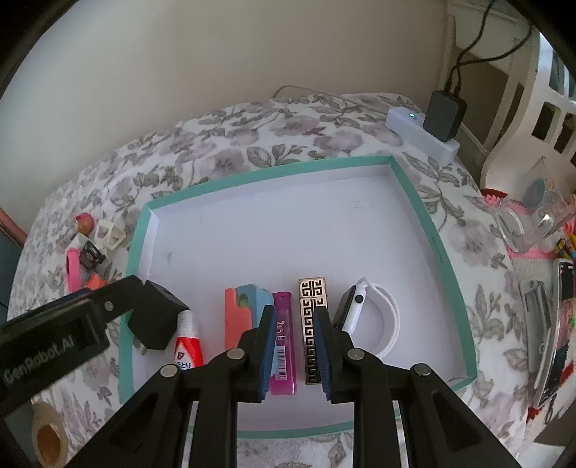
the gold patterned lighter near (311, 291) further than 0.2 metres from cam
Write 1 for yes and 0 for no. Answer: 0
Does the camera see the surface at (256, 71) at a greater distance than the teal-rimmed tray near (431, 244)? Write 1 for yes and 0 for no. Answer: 1
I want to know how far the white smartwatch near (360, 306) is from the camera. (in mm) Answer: 138 millimetres
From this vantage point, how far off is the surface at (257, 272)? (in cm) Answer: 19.4 centimetres
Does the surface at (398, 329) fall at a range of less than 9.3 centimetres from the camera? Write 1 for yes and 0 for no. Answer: 0
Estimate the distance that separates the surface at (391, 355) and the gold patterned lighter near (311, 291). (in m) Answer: 0.082 metres
